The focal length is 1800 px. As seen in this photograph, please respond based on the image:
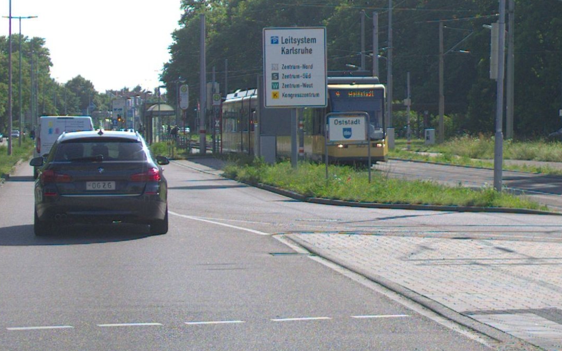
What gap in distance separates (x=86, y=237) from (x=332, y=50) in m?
30.4

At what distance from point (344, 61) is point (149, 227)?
27.7 meters

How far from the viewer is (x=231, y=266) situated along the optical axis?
19.4 metres

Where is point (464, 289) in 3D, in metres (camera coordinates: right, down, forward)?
(1.69, 1.05, 16.52)

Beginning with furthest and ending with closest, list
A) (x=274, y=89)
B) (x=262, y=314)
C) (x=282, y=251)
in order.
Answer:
(x=274, y=89), (x=282, y=251), (x=262, y=314)

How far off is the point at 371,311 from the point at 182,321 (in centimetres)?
181

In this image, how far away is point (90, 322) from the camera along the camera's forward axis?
1355 centimetres

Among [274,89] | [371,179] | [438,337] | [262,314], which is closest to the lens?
[438,337]

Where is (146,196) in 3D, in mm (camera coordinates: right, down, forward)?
(-1785, 274, 23887)

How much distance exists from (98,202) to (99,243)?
38.0 inches

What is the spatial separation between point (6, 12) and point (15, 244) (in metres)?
39.1

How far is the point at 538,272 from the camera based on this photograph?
1867 centimetres

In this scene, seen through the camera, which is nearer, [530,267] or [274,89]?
[530,267]

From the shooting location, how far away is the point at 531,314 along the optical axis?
1443cm

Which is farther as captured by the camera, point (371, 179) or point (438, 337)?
point (371, 179)

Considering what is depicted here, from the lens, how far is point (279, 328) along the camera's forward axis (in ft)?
43.6

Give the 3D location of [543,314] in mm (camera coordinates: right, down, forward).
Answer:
(2112, 1114, 14469)

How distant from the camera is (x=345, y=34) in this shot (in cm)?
5347

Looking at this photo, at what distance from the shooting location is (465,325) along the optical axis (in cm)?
1384

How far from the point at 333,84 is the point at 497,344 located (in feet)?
136

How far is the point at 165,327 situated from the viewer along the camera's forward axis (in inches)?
524

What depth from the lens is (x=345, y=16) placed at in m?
53.8

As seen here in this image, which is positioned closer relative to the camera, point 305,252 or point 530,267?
point 530,267
